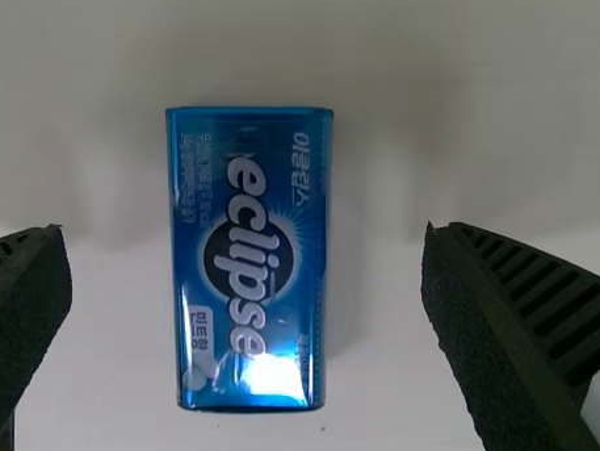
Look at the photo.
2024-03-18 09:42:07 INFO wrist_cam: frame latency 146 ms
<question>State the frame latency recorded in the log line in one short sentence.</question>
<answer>The frame latency was 146 ms.</answer>
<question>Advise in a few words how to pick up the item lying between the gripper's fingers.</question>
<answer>Grip gently by its long sides.</answer>
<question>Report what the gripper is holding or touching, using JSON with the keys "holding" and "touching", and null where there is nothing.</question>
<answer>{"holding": null, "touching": null}</answer>
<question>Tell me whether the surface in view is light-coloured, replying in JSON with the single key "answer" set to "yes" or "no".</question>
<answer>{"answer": "yes"}</answer>
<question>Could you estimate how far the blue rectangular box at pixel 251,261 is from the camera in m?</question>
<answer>About 0.119 meters</answer>
